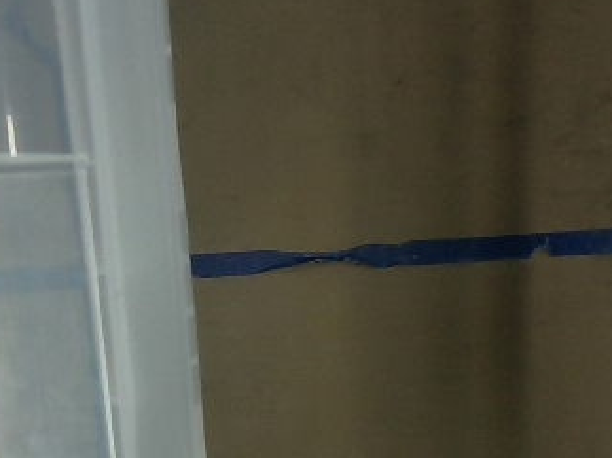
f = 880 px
1. I'd like the distance from the camera to point <199, 173>. Say it as you would aloud.
Three hundred forty millimetres
2. From where the camera sits, does point <107, 264> lie nearer than point <578, 273>?
Yes
3. Point <351, 358> — depth? Say it as you would aloud.
Three hundred fifty-six millimetres
4. Point <199, 173> is how far from point <578, 273>? Say it as you would aloud.
One hundred fifty-three millimetres
5. So how far away from us is point <366, 82> in this picture? Say it as you would aloud.
Three hundred thirty-six millimetres
